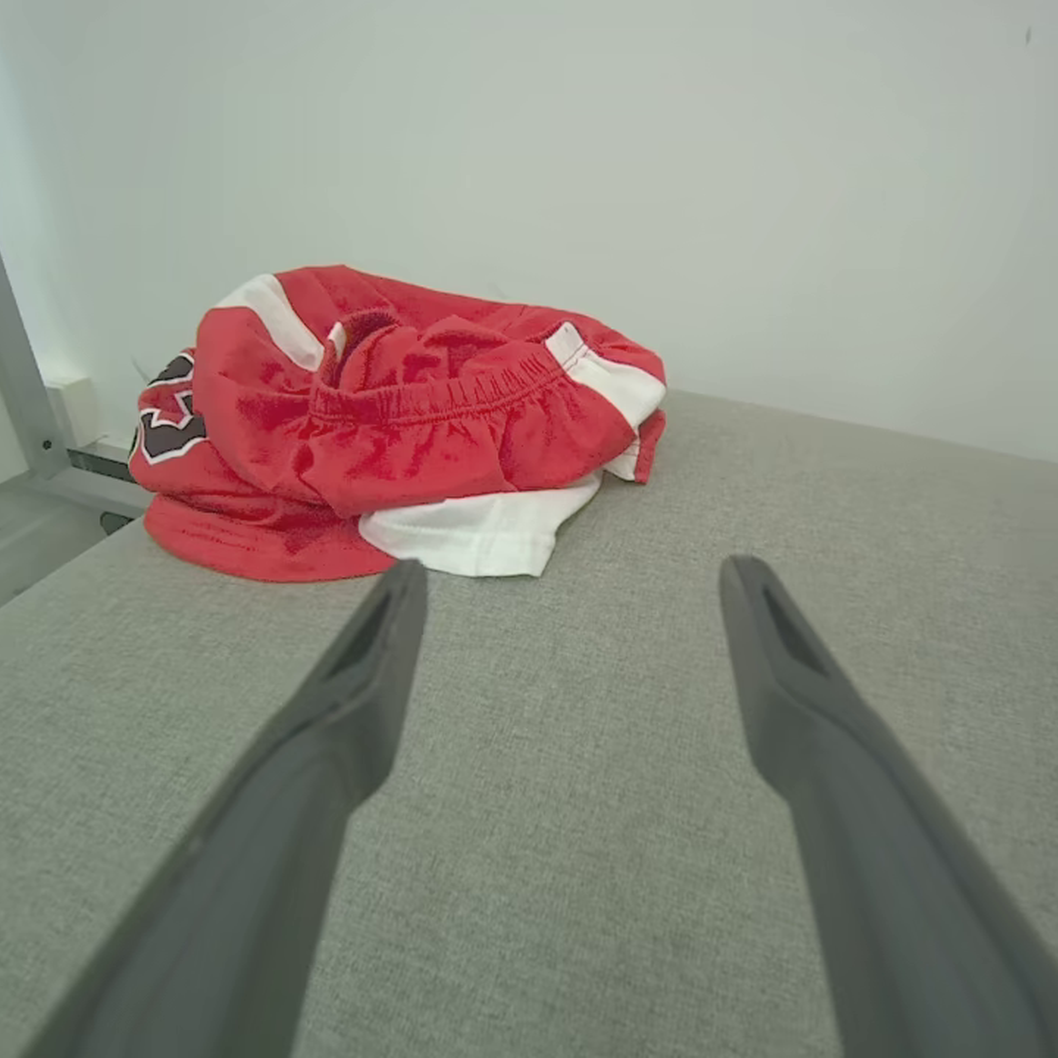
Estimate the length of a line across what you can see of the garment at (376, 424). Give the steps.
Physical size ≈ 26.6 cm
Opposite edges: (137, 424), (664, 424)
Apparent size = 664 - 137 = 527 px
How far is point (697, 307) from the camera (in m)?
0.65
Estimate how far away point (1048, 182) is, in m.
0.52
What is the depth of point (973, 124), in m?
0.52
